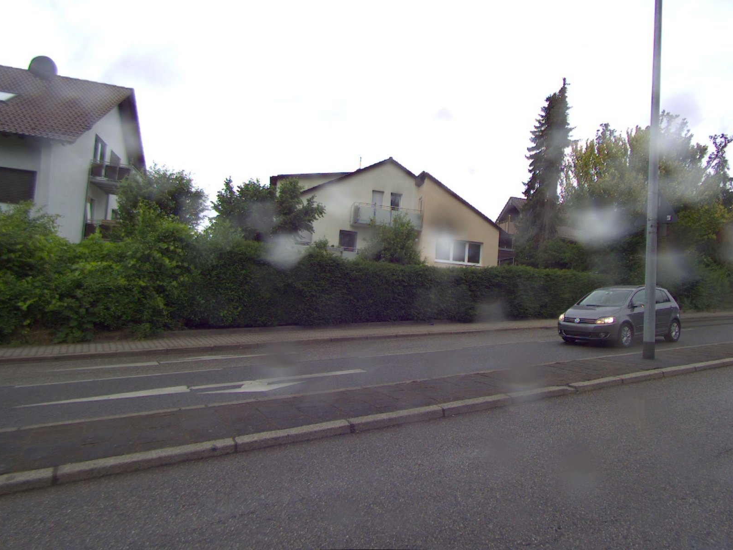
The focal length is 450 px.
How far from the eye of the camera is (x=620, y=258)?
24.4 meters

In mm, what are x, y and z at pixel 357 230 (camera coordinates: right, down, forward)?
(-614, -2751, 29261)

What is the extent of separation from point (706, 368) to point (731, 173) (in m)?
33.6

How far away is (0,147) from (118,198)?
7063 mm

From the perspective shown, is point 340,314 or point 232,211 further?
point 232,211

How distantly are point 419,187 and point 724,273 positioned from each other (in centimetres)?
2256

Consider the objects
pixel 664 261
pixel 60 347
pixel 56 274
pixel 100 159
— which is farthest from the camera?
pixel 664 261

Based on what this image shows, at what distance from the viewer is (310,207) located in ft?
82.6

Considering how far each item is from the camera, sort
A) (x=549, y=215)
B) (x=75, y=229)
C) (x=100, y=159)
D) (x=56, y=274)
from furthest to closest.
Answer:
(x=549, y=215), (x=100, y=159), (x=75, y=229), (x=56, y=274)

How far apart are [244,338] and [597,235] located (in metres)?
20.4

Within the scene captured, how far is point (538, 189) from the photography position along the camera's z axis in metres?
30.3

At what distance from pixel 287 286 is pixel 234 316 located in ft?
6.21

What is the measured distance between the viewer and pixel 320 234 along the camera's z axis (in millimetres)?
28785

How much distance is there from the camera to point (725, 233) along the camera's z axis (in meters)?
31.7

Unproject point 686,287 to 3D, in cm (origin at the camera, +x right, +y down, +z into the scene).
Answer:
(2045, 77, 2857)

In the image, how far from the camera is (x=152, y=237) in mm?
12931

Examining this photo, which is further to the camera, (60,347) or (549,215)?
(549,215)

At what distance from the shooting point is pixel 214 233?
1409 centimetres

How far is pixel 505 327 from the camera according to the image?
16.2m

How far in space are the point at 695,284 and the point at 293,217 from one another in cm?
2560

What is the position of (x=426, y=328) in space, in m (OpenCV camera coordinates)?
(2.00, 1.73, 15.12)

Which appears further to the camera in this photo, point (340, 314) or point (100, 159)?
point (100, 159)

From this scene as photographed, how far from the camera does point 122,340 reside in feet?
37.6
